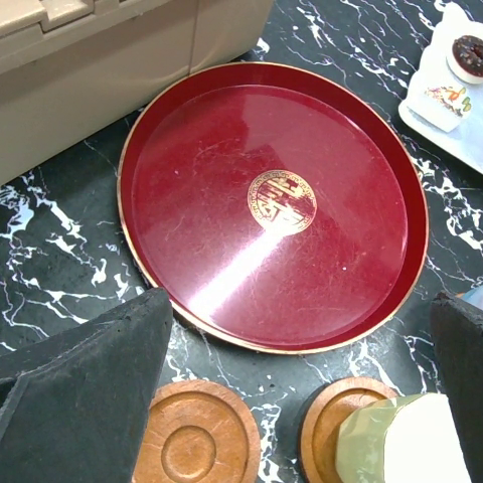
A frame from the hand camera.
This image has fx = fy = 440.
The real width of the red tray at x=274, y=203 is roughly 301 millimeters.
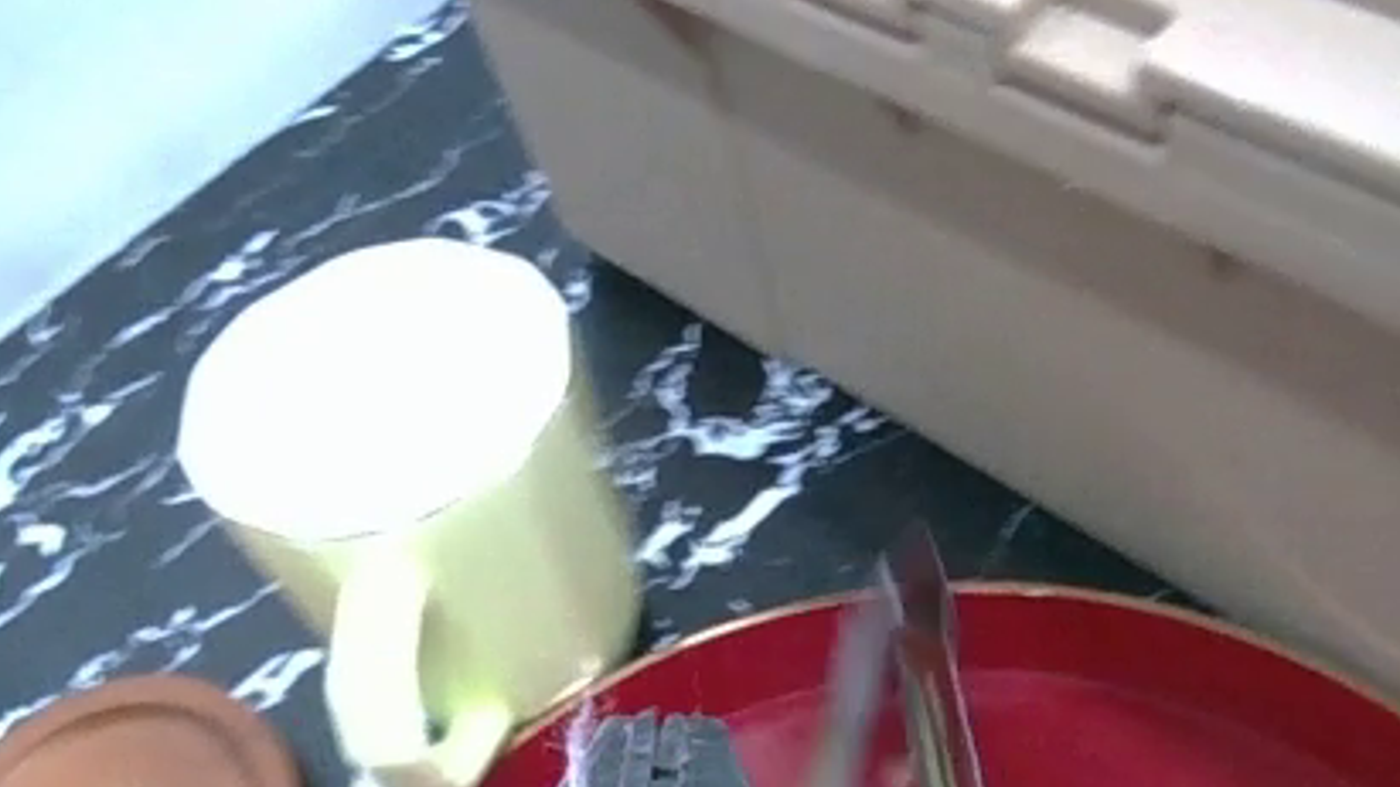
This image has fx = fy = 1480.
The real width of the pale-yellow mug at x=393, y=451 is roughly 74 millimeters.
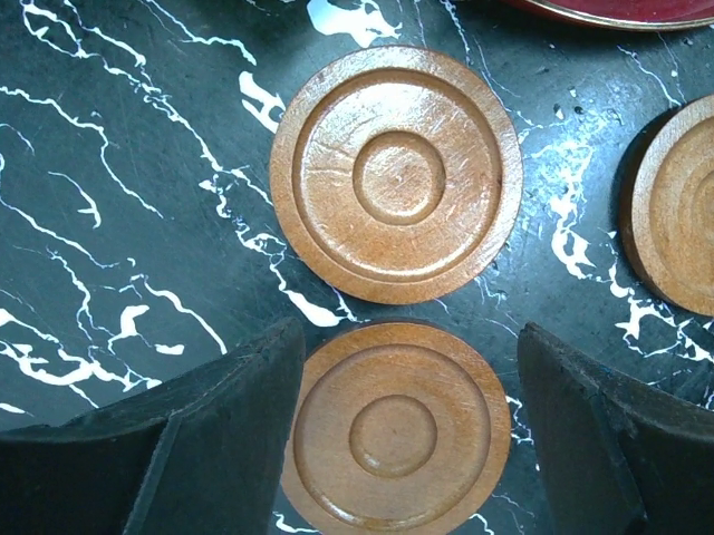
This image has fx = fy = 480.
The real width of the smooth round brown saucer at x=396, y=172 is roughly 108 millimeters.
